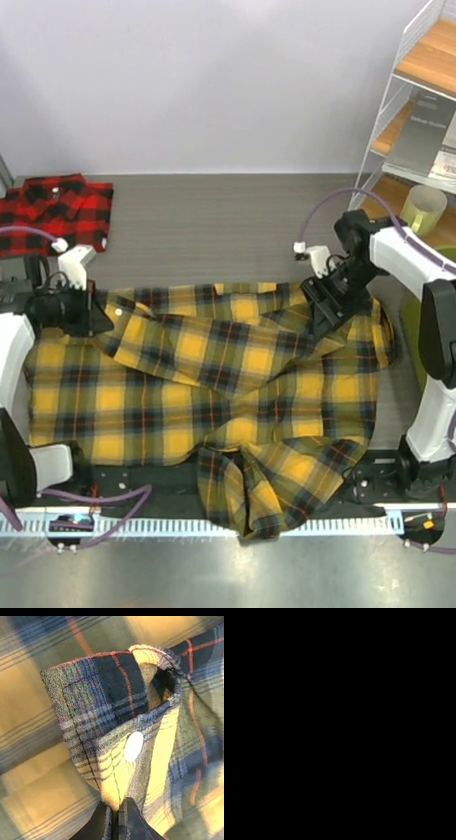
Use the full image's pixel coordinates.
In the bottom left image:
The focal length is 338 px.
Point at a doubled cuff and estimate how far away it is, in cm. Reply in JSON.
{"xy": [100, 717], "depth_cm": 13.7}
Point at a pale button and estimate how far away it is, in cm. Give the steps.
Pixel: (133, 746)
Edges: (128, 760), (139, 732)
Apparent size = sqrt((139 - 128)^2 + (760 - 732)^2) = 30 px
Actual size ≈ 1.3 cm
Depth = focal length * actual size / apparent size = 338 * 1.3 / 30 = 14.6 cm
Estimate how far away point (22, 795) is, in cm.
23.7
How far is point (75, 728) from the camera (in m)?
0.131
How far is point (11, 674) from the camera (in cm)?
21.8
